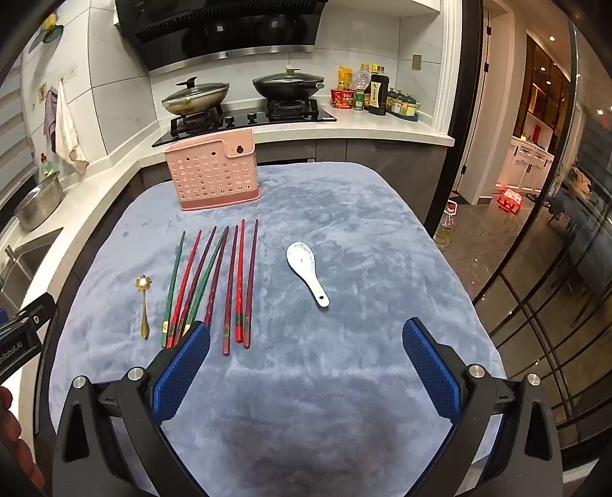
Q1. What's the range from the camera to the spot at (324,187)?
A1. From where the picture was taken, the spot at (324,187) is about 52.2cm away.

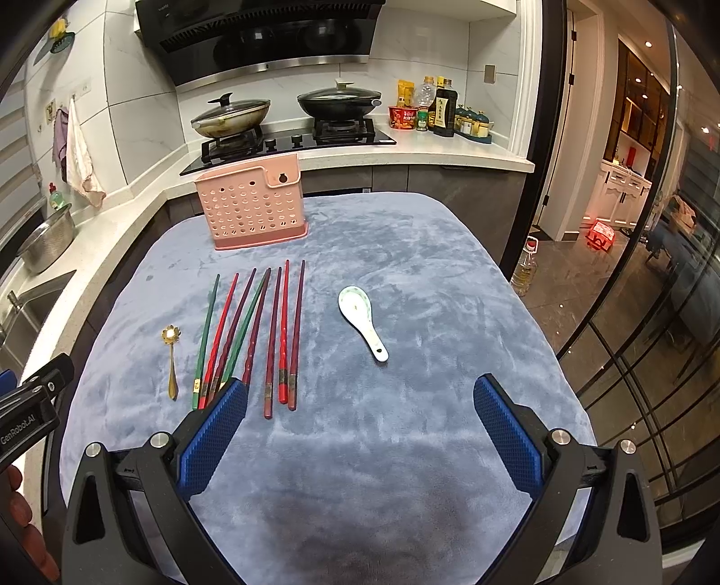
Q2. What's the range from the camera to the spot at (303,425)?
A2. From where the picture was taken, the spot at (303,425) is about 25.6cm away.

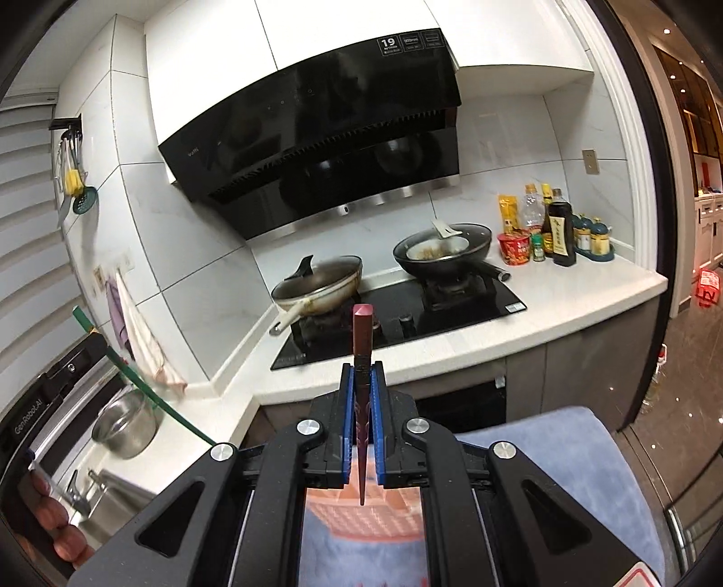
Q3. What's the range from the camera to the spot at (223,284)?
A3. From where the picture was taken, the spot at (223,284) is about 93.8cm away.

